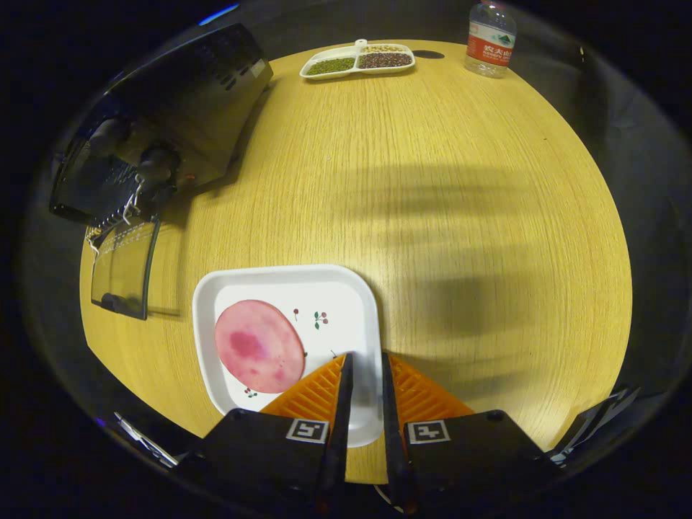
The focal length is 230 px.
[request] Report the depth value at the point at (458, 272). No need to be exact.
[reply] 0.13 metres.
[request] What's the camera depth reading for the round wooden table at pixel (455, 216)? No need to be exact.
[reply] 0.14 metres.
[request] For this image, determine the depth of the point at (331, 148). No need to be exact.
[reply] 0.18 metres.
[request] What's the depth of the point at (203, 153) in this frame? No need to be exact.
[reply] 0.16 metres.
